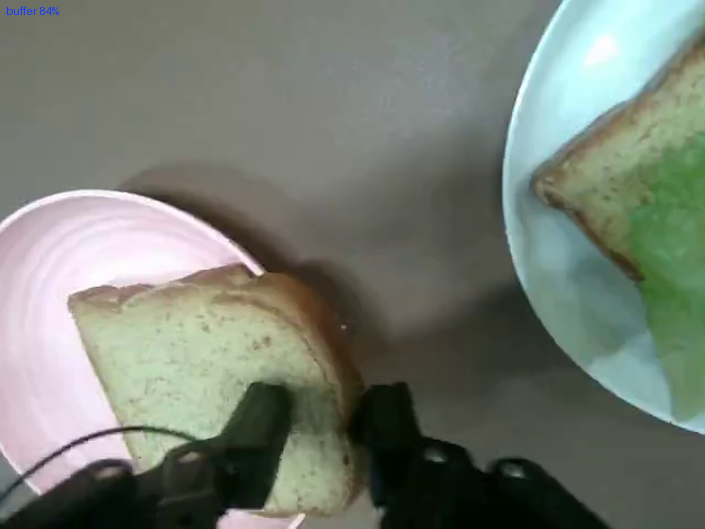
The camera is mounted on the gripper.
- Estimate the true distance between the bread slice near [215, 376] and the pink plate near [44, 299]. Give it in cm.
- roughly 12.3 cm
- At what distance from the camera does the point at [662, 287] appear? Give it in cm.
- It's about 11.1 cm away.
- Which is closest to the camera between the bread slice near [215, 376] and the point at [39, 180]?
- I'd say the bread slice near [215, 376].
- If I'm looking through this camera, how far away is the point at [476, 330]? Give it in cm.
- Maybe 18.1 cm.
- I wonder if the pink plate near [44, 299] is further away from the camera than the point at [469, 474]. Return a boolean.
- True
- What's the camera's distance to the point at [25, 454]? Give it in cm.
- Maybe 23.9 cm.
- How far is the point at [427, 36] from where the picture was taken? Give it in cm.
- That's 15.5 cm.
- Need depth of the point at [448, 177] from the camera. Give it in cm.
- Around 16.7 cm.
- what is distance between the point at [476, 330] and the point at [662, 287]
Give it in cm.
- I'd say 7.9 cm.
